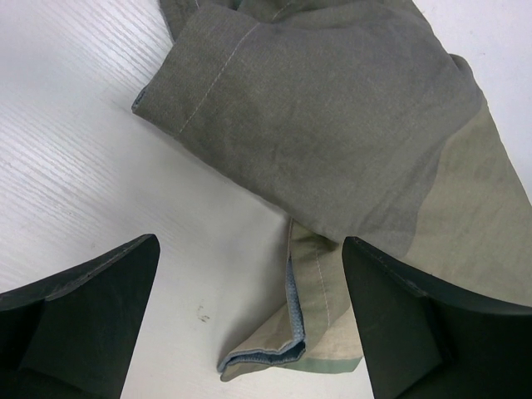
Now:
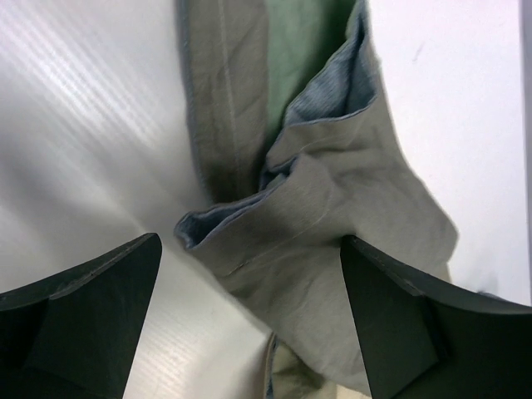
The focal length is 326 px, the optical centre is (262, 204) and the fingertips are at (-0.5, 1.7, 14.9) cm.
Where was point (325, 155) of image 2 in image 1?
[294, 15]
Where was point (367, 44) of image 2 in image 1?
out of view
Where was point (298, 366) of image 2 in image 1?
[316, 235]
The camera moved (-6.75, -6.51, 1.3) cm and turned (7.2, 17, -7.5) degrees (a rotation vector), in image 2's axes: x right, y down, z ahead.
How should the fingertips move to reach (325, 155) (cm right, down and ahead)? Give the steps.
Match in image 1: (294, 15)
Lens distortion: small
Without the rotation = (294, 15) rotated by (-7.2, -17, 7.5) degrees = (218, 65)
Disparity in x = 218 - 325 = -107 px
Pixels from centre = 218 - 262 = -44 px
Depth = (focal length * move right - pixels from centre * move ahead) / disparity = (326 * (-6.75) - (-44) * 1.3) / (-107) = (-2200.5 - (-57.2)) / (-107) = -2143.3 / (-107) = 20.0 cm
Right of the camera = (x - centre x) * depth / focal length = (325 - 262) * 20.0 / 326 = 3.9 cm
Down from the camera = (y - centre y) * depth / focal length = (155 - 204) * 20.0 / 326 = -3.0 cm
Offset = (right, down, depth) - fingertips = (3.9, -3.0, 20.0) - (-0.5, 1.7, 14.9) = (4.4, -4.7, 5.1) cm
Between the fingers? no
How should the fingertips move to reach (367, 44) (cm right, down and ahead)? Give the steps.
Match in image 1: out of view, so can't triangulate
Depth: about 19.5 cm
Right of the camera: about 6.4 cm
Down from the camera: about -9.7 cm
Offset = (right, down, depth) - fingertips = (6.4, -9.7, 19.5) - (-0.5, 1.7, 14.9) = (6.9, -11.4, 4.6) cm
Between the fingers? no
